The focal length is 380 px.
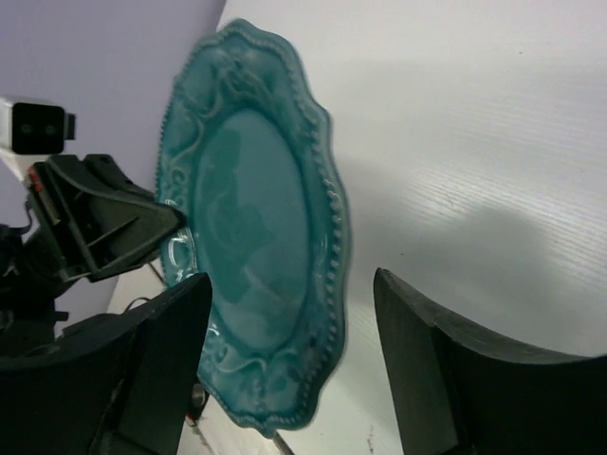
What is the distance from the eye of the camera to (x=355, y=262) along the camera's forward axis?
1.173ft

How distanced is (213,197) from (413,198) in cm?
18.1

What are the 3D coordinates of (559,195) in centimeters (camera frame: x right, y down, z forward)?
(17.1, -2.3, 25.0)

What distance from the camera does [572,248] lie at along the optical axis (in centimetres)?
23.9

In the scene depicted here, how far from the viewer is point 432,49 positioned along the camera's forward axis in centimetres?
33.9

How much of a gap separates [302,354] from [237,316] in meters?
0.075

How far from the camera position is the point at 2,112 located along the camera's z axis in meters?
0.276

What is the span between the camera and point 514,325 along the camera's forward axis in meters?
0.255

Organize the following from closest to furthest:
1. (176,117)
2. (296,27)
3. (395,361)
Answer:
(395,361)
(176,117)
(296,27)

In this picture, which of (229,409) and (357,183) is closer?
(229,409)

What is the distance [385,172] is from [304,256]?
0.759 feet

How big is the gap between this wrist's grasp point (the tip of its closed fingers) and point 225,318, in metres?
0.088

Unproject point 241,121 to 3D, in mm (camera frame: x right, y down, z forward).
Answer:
(-32, -54, 186)

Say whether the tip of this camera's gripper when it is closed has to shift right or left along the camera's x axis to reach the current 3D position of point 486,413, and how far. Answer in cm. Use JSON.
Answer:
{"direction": "right", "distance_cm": 3.4}

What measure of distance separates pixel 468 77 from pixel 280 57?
0.783 ft

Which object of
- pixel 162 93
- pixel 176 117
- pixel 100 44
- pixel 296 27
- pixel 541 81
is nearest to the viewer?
pixel 176 117

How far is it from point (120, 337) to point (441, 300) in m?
0.260

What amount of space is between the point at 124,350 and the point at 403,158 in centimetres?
30.5

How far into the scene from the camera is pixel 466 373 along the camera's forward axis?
64mm

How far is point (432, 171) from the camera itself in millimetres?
317

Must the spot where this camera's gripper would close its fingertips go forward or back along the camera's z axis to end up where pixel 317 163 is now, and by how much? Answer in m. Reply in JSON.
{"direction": "back", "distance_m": 0.030}

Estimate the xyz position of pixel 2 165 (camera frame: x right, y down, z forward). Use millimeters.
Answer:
(-464, -99, 567)

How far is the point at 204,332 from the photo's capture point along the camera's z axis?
0.448 ft

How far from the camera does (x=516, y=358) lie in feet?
0.206

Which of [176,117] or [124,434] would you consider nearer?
[124,434]

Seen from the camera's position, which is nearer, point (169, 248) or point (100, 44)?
point (169, 248)

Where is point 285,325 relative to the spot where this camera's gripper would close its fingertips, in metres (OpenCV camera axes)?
(-0.003, 0.021, 0.009)
